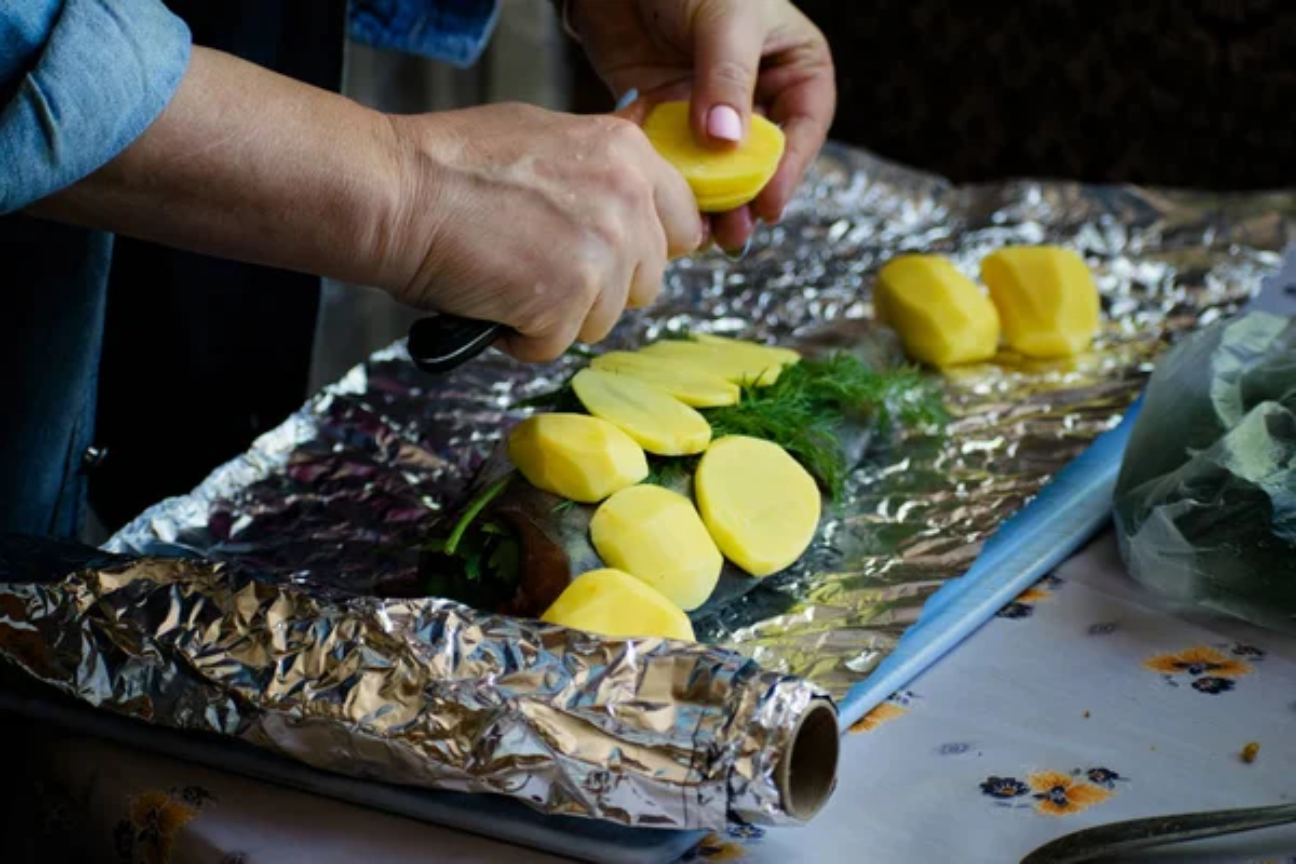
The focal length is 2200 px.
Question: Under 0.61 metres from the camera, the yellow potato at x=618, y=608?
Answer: No.

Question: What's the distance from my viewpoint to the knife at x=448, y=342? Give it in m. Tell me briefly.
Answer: The knife at x=448, y=342 sits about 0.880 metres away.

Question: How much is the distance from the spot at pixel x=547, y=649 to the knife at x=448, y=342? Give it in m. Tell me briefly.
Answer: The distance is about 0.152 metres.

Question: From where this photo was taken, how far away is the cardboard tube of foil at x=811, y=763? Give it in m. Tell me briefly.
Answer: The camera is 0.766 metres from the cardboard tube of foil at x=811, y=763.

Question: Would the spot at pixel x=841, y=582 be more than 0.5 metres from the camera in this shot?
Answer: Yes.

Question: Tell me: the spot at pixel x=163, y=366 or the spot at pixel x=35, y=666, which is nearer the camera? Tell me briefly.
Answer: That's the spot at pixel x=35, y=666.

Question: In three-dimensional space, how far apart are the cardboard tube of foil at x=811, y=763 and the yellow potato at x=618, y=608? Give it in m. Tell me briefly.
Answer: About 0.113 metres.

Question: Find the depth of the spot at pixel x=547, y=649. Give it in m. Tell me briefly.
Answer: Maybe 0.788 metres.

